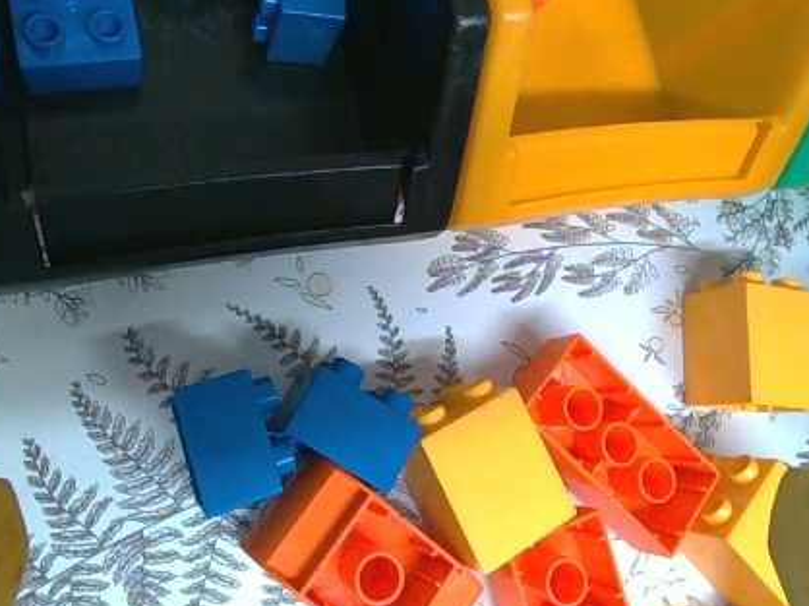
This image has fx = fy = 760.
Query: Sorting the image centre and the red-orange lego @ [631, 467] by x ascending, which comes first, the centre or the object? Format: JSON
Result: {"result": "the centre"}
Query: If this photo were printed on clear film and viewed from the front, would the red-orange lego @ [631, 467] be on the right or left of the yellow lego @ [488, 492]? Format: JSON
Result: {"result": "right"}
